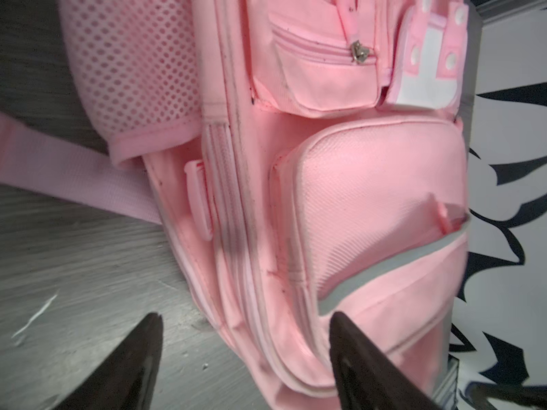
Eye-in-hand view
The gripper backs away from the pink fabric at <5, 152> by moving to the right.
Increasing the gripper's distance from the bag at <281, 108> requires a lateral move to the left.
